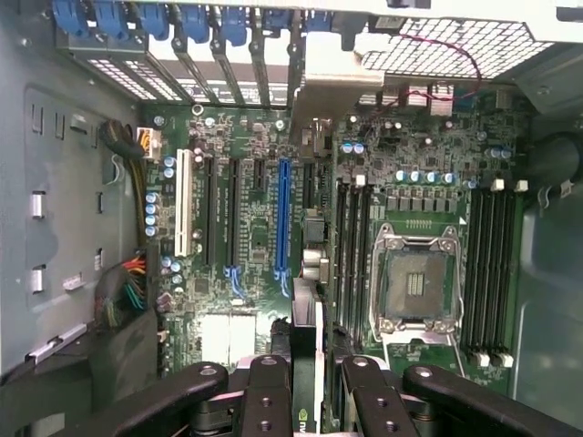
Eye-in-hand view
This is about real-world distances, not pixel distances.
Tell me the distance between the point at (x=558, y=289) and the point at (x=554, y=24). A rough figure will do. ~19 cm.
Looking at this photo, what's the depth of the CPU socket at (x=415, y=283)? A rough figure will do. ~31 cm.
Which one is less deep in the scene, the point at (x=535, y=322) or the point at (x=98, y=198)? The point at (x=98, y=198).
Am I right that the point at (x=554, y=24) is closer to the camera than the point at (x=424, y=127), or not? Yes.
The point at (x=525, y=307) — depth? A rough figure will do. ~30 cm.
